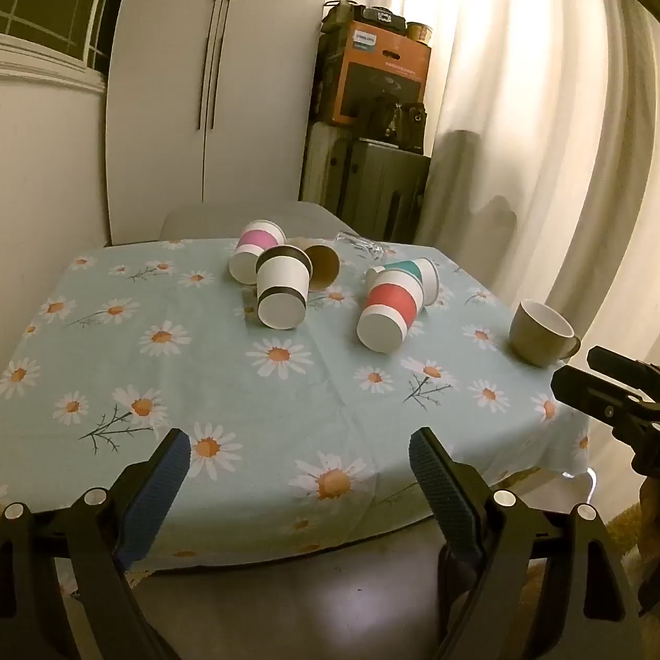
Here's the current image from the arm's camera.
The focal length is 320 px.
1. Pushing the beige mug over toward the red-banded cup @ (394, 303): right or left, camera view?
Left
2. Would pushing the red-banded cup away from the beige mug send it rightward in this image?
No
